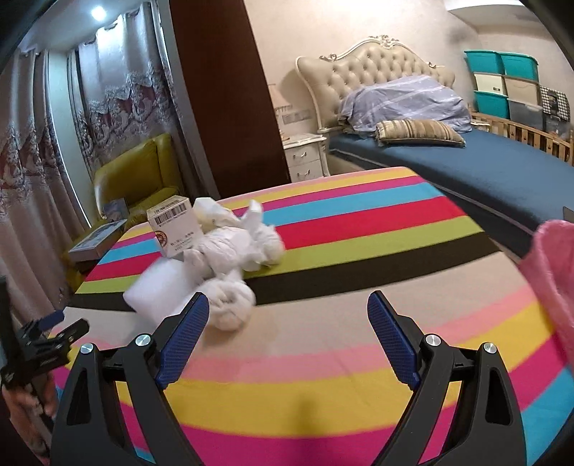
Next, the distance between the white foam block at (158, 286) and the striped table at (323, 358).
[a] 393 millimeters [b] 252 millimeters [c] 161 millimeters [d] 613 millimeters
[c] 161 millimeters
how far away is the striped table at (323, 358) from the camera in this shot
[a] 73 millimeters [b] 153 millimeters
[b] 153 millimeters
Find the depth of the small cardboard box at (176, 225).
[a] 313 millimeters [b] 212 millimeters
[b] 212 millimeters
